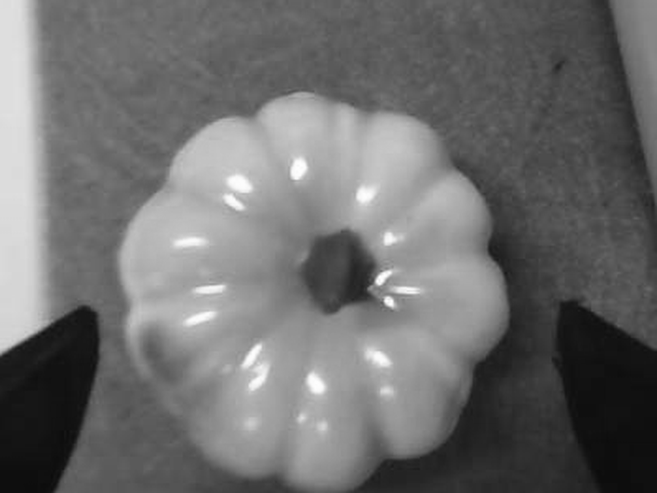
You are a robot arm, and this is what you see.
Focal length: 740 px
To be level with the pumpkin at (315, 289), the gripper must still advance 16 mm.
